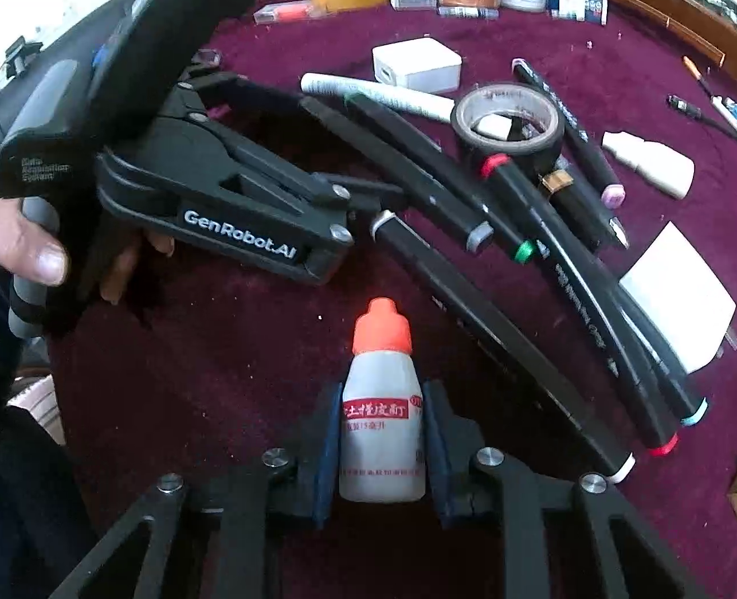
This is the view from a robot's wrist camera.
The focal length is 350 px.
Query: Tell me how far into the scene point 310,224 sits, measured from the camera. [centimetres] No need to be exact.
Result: about 10 centimetres
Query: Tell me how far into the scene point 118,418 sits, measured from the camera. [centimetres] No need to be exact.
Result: about 14 centimetres
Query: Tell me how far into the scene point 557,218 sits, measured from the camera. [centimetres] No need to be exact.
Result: about 13 centimetres
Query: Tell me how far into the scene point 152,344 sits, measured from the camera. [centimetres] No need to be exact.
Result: about 15 centimetres
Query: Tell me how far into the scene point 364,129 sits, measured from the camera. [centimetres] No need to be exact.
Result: about 18 centimetres
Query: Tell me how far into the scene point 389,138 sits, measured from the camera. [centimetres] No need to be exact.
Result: about 17 centimetres
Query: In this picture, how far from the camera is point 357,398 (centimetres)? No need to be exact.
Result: about 10 centimetres
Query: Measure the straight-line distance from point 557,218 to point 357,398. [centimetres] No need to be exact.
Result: about 11 centimetres
